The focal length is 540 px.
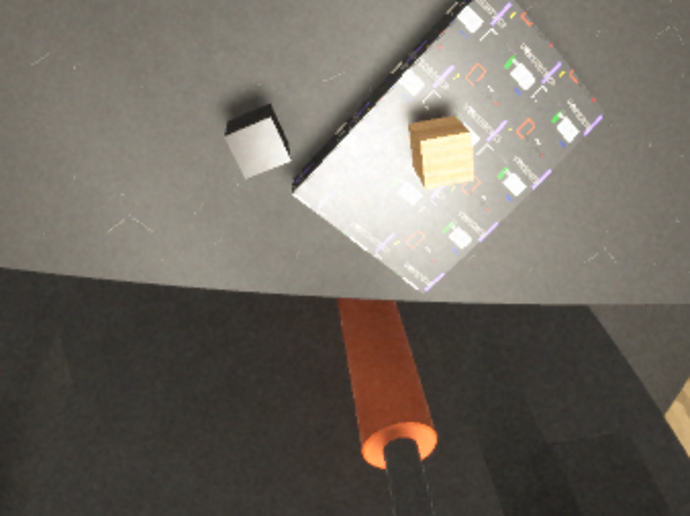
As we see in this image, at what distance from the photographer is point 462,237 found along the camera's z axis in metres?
0.461

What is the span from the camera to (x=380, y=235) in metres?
0.449

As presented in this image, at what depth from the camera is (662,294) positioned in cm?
57.9

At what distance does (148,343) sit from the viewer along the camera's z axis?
2.958 feet

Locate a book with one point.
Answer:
(478, 88)

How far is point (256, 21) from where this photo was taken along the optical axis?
36.7cm

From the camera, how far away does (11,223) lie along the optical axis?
42.6 cm

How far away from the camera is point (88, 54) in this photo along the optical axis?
0.360 m

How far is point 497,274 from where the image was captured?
52.2 cm

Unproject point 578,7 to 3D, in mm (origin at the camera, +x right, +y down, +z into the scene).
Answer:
(202, -201, 389)

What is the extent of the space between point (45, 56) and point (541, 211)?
0.455 meters

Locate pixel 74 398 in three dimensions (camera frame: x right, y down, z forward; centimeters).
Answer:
(-41.6, 23.2, 75.7)

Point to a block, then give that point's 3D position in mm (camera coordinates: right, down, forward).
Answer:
(258, 141), at (-62, -84, 381)
